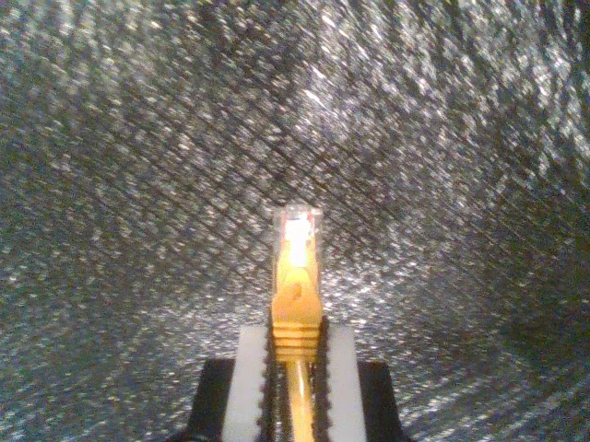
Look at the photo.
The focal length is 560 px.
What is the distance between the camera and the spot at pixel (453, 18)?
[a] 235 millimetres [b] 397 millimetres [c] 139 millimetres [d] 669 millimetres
[a] 235 millimetres
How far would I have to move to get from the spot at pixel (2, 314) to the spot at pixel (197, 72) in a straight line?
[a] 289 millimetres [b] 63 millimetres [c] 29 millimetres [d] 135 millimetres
[d] 135 millimetres
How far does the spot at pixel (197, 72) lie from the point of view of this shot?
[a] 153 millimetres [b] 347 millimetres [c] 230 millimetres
[c] 230 millimetres
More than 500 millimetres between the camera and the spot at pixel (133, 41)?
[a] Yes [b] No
[b] No
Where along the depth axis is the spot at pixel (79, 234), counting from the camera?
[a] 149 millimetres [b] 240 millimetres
[b] 240 millimetres
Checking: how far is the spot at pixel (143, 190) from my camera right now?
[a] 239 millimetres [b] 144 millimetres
[a] 239 millimetres
